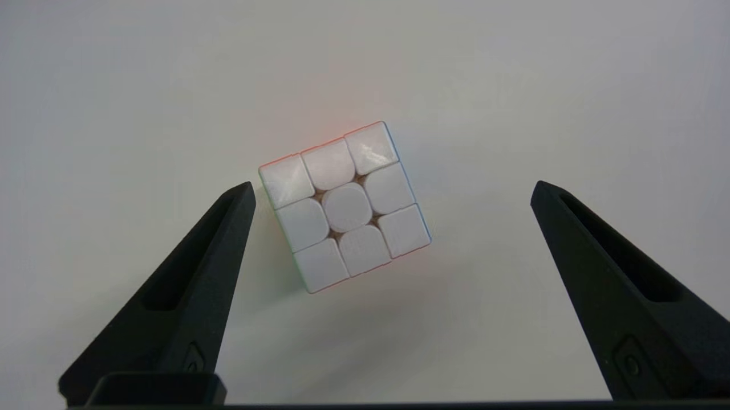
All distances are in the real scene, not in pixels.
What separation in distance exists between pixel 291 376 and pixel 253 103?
0.153 meters

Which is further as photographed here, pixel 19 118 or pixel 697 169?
pixel 697 169

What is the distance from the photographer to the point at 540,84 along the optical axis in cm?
22.3

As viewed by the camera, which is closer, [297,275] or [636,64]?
[297,275]

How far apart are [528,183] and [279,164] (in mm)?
150

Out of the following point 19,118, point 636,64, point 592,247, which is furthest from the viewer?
point 636,64

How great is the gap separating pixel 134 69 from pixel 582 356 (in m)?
0.307

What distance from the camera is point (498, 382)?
8.56 inches

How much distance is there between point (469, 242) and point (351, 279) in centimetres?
7.3

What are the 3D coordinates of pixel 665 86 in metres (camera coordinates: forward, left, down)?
(0.233, -0.189, -0.079)

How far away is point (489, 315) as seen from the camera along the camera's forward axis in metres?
0.217

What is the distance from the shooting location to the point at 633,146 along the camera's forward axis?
0.230 m

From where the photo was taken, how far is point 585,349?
22.4cm

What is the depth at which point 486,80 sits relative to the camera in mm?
219

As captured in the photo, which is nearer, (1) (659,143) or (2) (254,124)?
(2) (254,124)

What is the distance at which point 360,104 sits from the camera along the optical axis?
0.210 metres

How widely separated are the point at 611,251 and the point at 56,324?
25.0 centimetres

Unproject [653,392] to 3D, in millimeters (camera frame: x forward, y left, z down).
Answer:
(69, -54, 35)

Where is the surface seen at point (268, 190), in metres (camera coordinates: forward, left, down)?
(0.149, 0.041, -0.008)

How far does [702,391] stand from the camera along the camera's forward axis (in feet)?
0.200

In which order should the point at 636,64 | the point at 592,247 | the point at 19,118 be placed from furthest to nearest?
1. the point at 636,64
2. the point at 19,118
3. the point at 592,247

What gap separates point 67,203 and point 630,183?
1.067ft

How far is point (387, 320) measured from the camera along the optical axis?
8.26 inches
